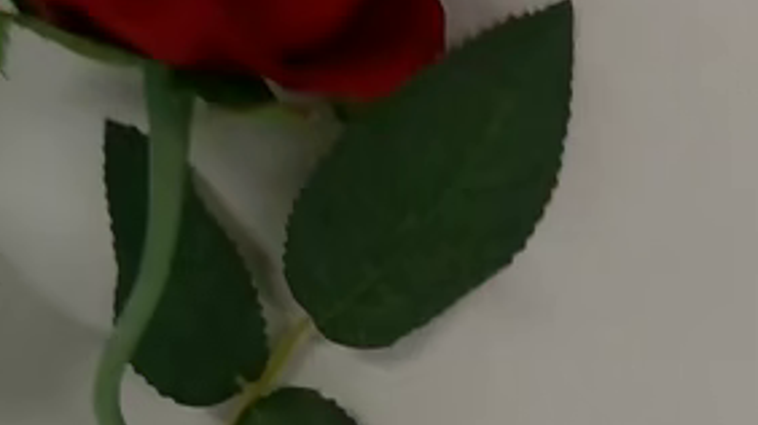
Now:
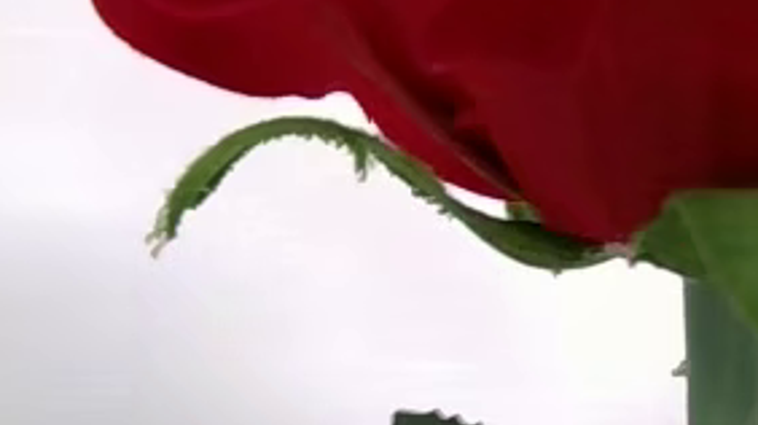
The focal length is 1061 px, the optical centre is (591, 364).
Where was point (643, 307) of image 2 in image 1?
out of view
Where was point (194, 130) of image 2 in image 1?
out of view
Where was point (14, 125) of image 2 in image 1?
out of view
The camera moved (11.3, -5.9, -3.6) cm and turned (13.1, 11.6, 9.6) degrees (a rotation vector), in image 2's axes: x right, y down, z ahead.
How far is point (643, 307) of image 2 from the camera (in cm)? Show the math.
Same point in image 1: out of view, so can't triangulate
Depth by eye ≈ 24.1 cm
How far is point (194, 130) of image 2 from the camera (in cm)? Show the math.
Same point in image 1: out of view, so can't triangulate
Depth by eye ≈ 23.3 cm
